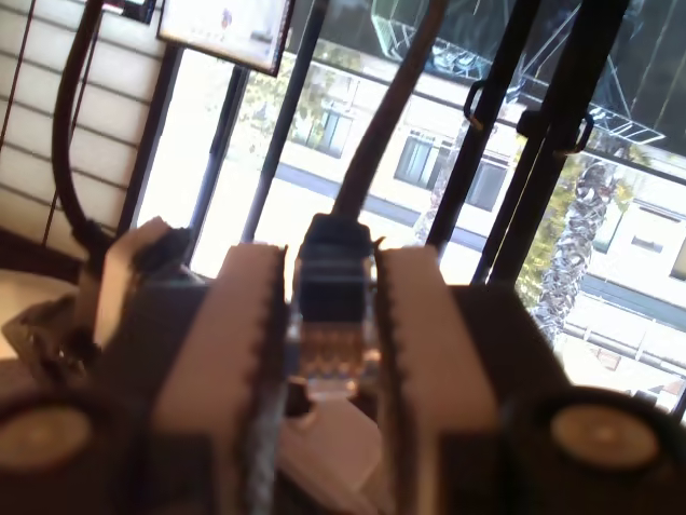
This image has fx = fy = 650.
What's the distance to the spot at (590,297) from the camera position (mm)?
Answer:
3208
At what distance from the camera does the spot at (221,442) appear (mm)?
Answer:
75
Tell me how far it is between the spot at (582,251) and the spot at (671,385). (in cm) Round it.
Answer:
83
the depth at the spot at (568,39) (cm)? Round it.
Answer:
252
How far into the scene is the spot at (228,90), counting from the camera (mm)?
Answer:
2761
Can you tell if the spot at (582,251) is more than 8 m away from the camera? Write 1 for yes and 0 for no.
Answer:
0
